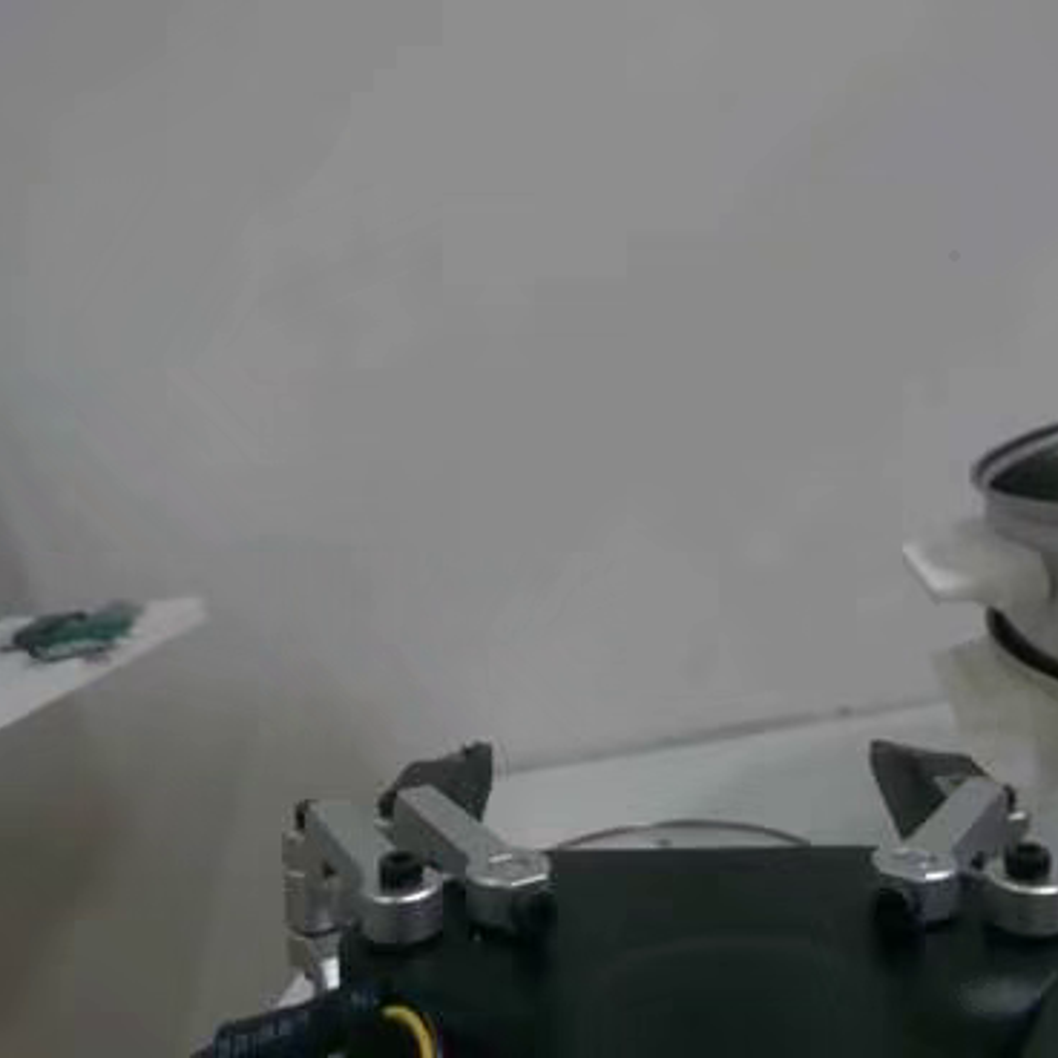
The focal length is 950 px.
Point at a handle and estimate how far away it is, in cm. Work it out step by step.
Pixel: (976, 567)
Edge pixels: (909, 563), (1045, 563)
Size in the image = 1045 - 909 = 136 px
True size ≈ 5.8 cm
Depth = focal length × true size / size in the image = 950 × 5.8 / 136 = 40.5 cm
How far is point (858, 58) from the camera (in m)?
0.634
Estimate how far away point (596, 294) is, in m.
0.689
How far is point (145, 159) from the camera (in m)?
0.695
